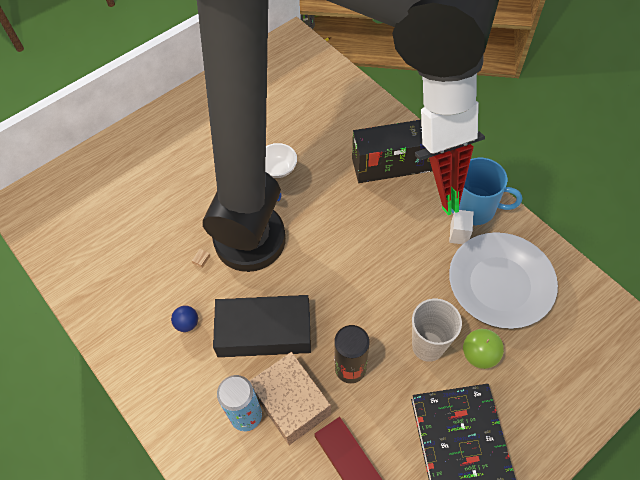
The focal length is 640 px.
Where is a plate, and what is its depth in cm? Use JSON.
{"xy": [503, 280], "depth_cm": 114.6}
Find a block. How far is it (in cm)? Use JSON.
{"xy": [461, 227], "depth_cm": 114.9}
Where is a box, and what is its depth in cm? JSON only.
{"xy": [262, 326], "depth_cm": 106.4}
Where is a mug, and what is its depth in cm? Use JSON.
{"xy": [486, 184], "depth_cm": 122.6}
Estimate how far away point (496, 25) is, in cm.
202.8
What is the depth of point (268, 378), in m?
1.008
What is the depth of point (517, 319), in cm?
109.6
